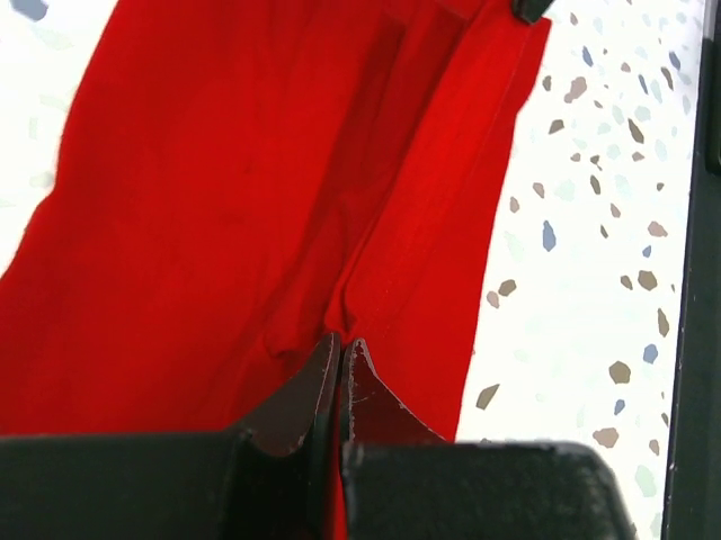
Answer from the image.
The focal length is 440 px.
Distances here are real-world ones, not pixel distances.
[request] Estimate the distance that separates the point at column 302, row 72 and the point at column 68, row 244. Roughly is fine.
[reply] 13 cm
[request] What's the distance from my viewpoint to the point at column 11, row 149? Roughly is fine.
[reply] 17 cm
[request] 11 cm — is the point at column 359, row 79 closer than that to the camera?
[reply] nope
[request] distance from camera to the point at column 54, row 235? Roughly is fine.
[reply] 16 cm
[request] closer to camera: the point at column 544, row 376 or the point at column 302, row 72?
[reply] the point at column 302, row 72
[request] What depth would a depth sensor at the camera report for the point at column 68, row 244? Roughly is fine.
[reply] 16 cm
